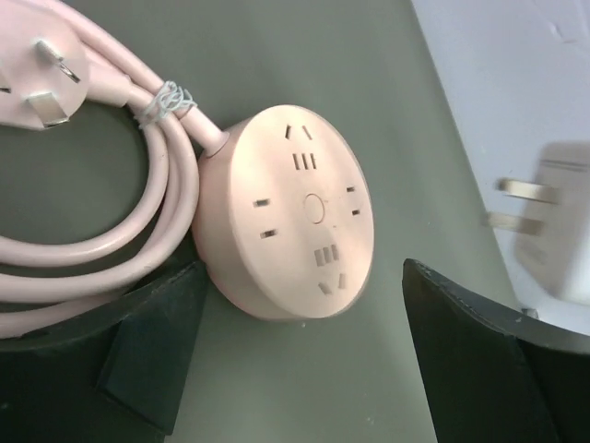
Measured at the fingertips, my distance to the plug at (43,64) is 10.7 centimetres.
